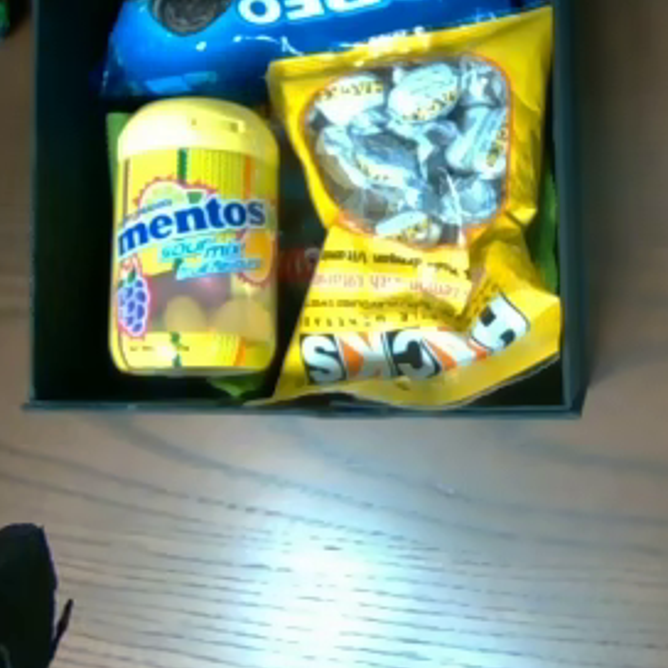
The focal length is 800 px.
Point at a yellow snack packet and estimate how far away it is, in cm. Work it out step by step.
Position in the image: (411, 111)
Edges: (415, 35), (415, 406)
Span in the image = 406 - 35 = 371 px
True span ≈ 13.4 cm
Depth = focal length * true span / span in the image = 800 * 13.4 / 371 = 28.9 cm
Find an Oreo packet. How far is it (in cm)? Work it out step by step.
Position in the image: (197, 38)
Edges: (107, 56), (517, 7)
Span in the image = sqrt((517 - 107)^2 + (56 - 7)^2) = 413 px
True span ≈ 16.6 cm
Depth = focal length * true span / span in the image = 800 * 16.6 / 413 = 32.2 cm
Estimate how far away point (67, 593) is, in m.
0.37
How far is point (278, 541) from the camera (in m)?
0.35
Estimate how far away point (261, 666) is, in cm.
34.7
